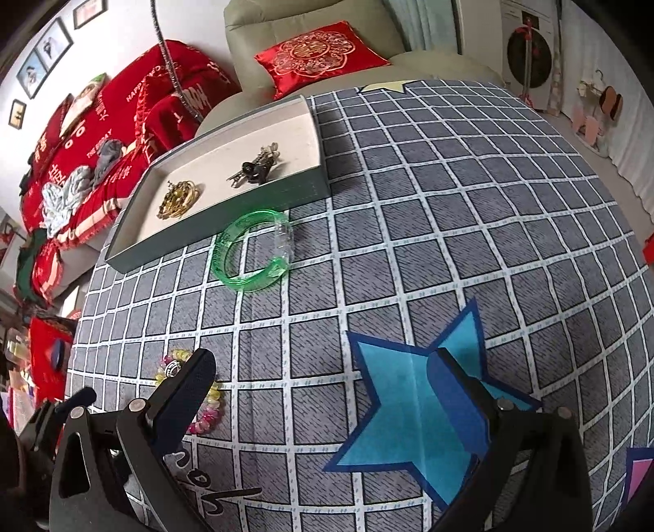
1. Which has more distance from the camera: the spot at (390,255) or the spot at (206,209)?
spot at (206,209)
2. Is the spot at (496,153) less than 30 cm away from where the picture was taken?
Yes.
3. From the spot at (206,209), how far is the spot at (279,183)? I need it in centimetres. Digits only.
7.0
4. So how far away from us is the spot at (222,413) in this picture? I need it in centimetres. Digits only.
14.7
5. distance from camera to the spot at (493,359)? I need it in centimetres. Digits only.
11.9
